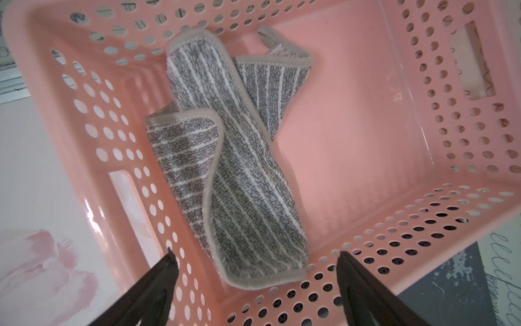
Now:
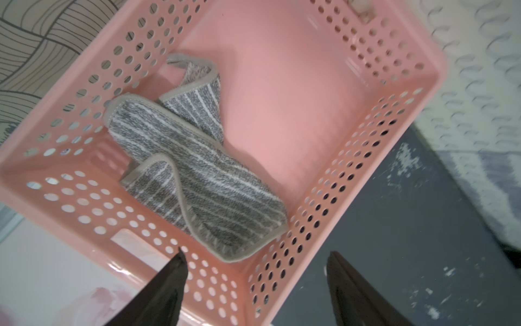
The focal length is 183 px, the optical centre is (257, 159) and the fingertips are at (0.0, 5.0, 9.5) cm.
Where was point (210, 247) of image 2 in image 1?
[216, 251]
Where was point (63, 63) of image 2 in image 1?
out of view
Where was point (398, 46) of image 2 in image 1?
[500, 139]
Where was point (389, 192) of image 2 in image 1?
[431, 293]
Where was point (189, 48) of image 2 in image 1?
[282, 33]
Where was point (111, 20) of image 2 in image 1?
out of view
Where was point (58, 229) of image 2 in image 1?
[56, 121]
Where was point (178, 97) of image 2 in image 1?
[258, 65]
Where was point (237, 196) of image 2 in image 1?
[262, 207]
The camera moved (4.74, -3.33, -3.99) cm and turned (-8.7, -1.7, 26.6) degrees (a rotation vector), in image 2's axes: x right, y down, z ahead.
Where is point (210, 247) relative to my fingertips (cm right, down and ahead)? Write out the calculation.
Match in image 1: (216, 251)
Lens distortion: small
Without the rotation = (216, 251) rotated by (8.7, 1.7, -26.6) degrees = (260, 226)
Shift in x = 260 - 210 = 50 px
Pixels from centre = 260 - 257 = 3 px
Depth = (focal length * move right - pixels from centre * move ahead) / shift = (183 * 4.74 - 3 * (-3.99)) / 50 = (867.42 - (-11.97)) / 50 = 879.39 / 50 = 17.6 cm
Right of the camera ≈ -4.5 cm
Down from the camera ≈ 8.0 cm
From the fingertips = (right, down, depth) - fingertips = (-4.5, 8.0, 17.6) - (0.0, 5.0, 9.5) = (-4.5, 3.0, 8.1) cm
Would the fingertips close on that exact spot? no
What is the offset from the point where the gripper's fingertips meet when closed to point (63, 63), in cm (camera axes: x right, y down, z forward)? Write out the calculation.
Match in image 1: out of view, so can't triangulate
Depth ≈ 17.8 cm
Right of the camera ≈ -19.0 cm
Down from the camera ≈ -8.8 cm
From the fingertips = (right, down, depth) - fingertips = (-19.0, -8.8, 17.8) - (0.0, 5.0, 9.5) = (-19.0, -13.8, 8.3) cm
Would the fingertips close on that exact spot? no
